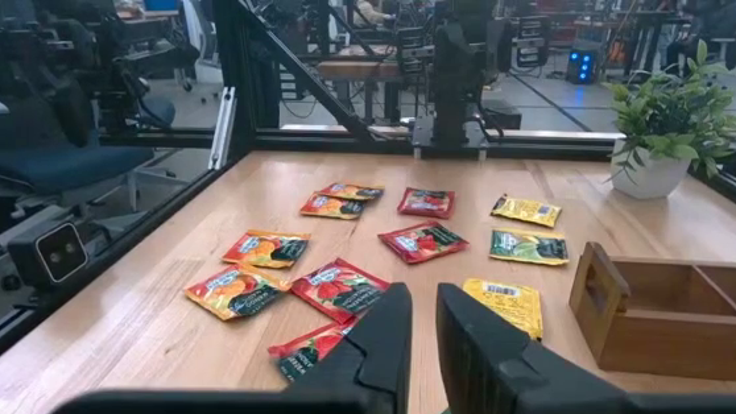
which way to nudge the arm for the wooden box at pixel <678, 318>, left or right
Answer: right
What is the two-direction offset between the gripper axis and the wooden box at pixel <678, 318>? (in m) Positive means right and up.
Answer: (0.19, -0.09)
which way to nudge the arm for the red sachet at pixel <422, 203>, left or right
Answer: right
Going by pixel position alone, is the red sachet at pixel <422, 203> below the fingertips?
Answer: no
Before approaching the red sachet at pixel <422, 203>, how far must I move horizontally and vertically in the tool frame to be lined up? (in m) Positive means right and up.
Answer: (0.05, -0.10)
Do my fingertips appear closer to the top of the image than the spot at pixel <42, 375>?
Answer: yes
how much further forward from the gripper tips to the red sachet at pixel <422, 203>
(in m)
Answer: 0.43
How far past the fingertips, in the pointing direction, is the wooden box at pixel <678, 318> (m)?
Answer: 0.14
